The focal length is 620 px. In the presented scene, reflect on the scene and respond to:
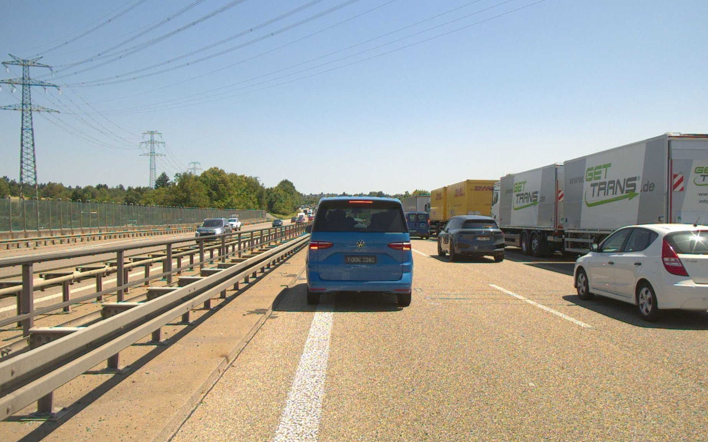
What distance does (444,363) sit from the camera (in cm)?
659

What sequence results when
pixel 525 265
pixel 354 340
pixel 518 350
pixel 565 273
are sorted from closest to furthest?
pixel 518 350
pixel 354 340
pixel 565 273
pixel 525 265

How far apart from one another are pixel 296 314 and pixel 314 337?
5.87 feet

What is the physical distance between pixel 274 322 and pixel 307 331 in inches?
33.8

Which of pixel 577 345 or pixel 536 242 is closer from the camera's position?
pixel 577 345

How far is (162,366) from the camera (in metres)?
6.12

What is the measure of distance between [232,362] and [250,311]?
120 inches

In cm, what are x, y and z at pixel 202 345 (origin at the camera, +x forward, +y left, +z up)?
(708, 173, -136)

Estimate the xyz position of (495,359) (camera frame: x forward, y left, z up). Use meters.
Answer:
(6.84, -1.57, -1.46)

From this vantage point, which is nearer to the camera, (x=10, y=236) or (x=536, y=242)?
(x=536, y=242)

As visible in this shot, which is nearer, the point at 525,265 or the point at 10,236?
the point at 525,265

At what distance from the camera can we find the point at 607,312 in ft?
34.3

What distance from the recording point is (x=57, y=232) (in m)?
51.4

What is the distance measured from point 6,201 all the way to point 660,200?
142 ft

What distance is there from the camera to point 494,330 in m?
8.71

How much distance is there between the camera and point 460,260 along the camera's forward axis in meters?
23.9

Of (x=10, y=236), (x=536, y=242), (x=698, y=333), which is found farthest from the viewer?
(x=10, y=236)

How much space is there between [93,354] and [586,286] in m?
10.1

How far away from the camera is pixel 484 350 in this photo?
7329 mm

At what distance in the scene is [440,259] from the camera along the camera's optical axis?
24.0 meters

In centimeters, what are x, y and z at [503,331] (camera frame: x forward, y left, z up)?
(862, -208, -146)

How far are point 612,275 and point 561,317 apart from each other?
1656 mm

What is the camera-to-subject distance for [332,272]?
10365 mm
